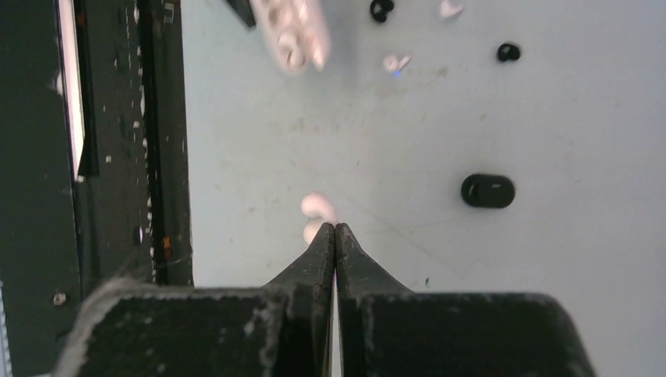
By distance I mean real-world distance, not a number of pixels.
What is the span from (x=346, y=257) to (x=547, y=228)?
42.3cm

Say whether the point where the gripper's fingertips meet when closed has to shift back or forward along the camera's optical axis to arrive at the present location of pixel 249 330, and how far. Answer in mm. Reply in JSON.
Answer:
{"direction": "back", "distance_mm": 117}

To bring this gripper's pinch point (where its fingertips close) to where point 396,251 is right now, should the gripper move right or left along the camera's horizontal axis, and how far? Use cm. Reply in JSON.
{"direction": "right", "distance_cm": 6.8}

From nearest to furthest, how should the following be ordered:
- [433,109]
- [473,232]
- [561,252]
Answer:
1. [433,109]
2. [473,232]
3. [561,252]

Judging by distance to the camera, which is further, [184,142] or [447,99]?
[447,99]

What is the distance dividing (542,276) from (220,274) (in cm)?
39.5

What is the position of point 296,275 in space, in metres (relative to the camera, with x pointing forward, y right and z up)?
(0.088, -0.010, -0.022)

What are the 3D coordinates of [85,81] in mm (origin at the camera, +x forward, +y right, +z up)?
(287, -215, 92)

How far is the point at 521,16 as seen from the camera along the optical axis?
39.1 cm

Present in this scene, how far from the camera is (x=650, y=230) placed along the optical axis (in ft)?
1.56

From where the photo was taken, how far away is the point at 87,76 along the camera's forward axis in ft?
0.94

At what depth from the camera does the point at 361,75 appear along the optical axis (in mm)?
349

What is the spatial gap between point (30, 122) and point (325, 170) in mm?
256

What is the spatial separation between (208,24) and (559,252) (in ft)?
1.60

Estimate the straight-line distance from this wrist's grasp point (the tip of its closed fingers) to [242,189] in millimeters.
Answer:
203

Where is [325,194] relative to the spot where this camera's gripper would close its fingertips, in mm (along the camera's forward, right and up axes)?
(202, -10, 12)

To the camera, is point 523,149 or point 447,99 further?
point 523,149

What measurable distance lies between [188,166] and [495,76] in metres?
0.35

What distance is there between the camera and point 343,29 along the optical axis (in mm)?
340

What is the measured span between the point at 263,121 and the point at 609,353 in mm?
569

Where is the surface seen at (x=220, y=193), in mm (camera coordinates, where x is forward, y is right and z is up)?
(325, -111, -5)

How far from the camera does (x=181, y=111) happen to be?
1.030 ft

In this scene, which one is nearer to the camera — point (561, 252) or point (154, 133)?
point (154, 133)

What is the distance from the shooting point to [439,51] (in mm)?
368

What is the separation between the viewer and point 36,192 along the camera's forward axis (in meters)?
0.28

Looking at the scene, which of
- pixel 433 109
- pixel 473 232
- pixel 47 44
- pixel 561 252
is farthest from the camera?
pixel 561 252

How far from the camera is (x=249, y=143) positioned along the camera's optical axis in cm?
32.8
